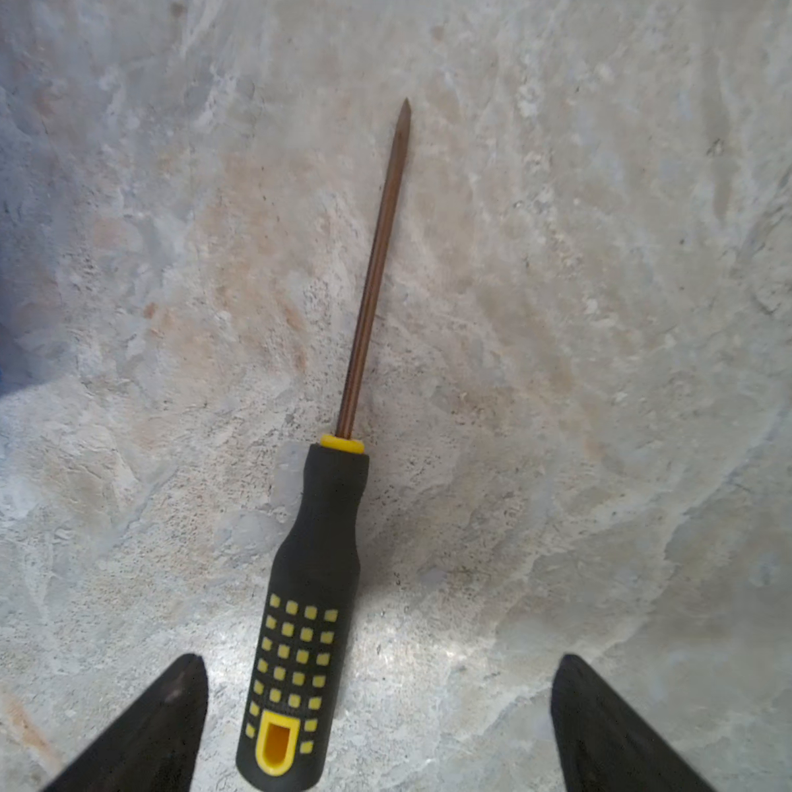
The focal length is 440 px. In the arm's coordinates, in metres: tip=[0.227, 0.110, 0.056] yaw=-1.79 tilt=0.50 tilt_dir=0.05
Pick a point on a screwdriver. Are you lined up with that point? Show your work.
Screwdriver: pixel (308, 608)
Going straight down, the gripper lands at: (403, 587)
Gap right in the picture ≈ -0.023 m
Gap up in the picture ≈ 0.002 m
Picture right, in the arm's axes = (cos(yaw), sin(yaw)) = (cos(-1.79), sin(-1.79)) = (-0.217, -0.976)
Picture up, in the arm's axes = (-sin(yaw), cos(yaw)) = (0.976, -0.217)
Move = gap right · picture right + gap up · picture up = -0.023 · (-0.217, -0.976) + 0.002 · (0.976, -0.217) = (0.007, 0.022) m
Target = tip + move = (0.227, 0.110) + (0.007, 0.022) = (0.234, 0.132) m
Distance to move = √(0.007² + 0.022²) = 0.023 m
Lined up (within 0.02 m)? 0.023 ≥ 0.02, so no
